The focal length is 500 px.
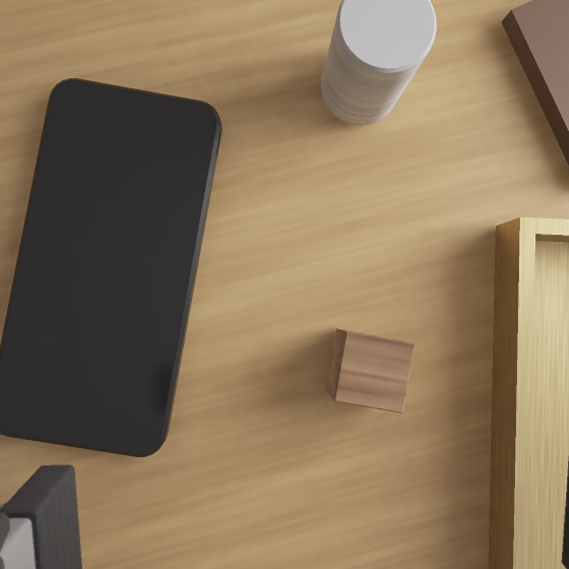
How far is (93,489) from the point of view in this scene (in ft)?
0.653

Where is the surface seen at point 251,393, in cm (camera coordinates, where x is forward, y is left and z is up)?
(20.3, 1.4, -4.5)

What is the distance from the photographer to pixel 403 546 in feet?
0.665

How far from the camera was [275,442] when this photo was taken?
0.203 meters

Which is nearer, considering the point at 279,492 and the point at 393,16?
the point at 393,16

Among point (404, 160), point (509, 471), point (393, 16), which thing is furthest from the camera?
point (404, 160)

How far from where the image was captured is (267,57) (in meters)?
0.209

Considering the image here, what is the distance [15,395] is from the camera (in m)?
0.192

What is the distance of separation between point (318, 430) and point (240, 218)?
0.305 feet

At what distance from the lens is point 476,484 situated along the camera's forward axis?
0.672ft

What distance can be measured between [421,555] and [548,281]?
4.89 inches

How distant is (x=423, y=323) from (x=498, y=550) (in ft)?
0.305

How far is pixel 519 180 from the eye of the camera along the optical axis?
21.1cm

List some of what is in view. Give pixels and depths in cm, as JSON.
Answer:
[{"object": "block", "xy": [370, 370], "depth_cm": 18.0}, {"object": "phone", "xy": [107, 267], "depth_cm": 19.5}, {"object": "cylinder", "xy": [375, 56], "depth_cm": 16.1}]

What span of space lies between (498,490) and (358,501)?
2.19 inches

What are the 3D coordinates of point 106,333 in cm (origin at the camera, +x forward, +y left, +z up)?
(19.4, 7.0, -1.9)

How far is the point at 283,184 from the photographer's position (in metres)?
0.207

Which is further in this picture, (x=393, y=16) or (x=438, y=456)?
(x=438, y=456)
